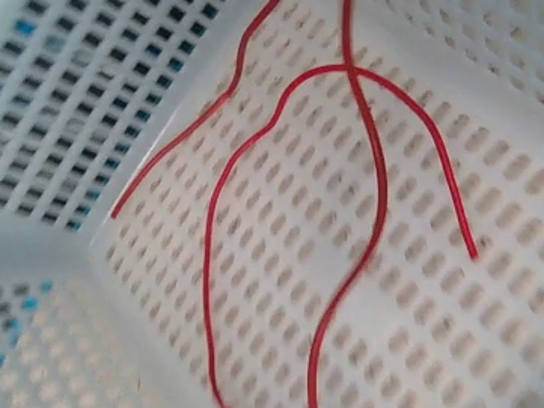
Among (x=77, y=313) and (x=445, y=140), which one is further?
(x=77, y=313)

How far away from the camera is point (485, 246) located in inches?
8.59

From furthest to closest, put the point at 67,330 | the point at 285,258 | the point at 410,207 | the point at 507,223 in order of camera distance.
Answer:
the point at 67,330
the point at 285,258
the point at 410,207
the point at 507,223

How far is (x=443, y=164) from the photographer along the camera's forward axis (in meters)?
0.229

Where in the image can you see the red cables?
[382, 196]

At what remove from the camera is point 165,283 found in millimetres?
298

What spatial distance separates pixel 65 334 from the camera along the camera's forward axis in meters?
0.281

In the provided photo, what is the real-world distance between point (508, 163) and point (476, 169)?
1.1 cm

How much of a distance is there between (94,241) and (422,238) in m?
0.185

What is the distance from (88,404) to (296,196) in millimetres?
129

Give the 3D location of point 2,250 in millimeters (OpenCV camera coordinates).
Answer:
(-137, 24, 295)

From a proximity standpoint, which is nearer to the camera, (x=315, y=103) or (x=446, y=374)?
(x=446, y=374)

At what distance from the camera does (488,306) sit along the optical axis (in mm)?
214

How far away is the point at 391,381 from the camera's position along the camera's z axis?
22.8 centimetres

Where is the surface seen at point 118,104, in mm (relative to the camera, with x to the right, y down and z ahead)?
(-77, -49, 297)

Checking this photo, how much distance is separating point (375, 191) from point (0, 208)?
0.186 meters

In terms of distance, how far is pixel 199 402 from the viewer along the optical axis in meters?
0.272

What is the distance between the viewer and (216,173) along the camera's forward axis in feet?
0.956
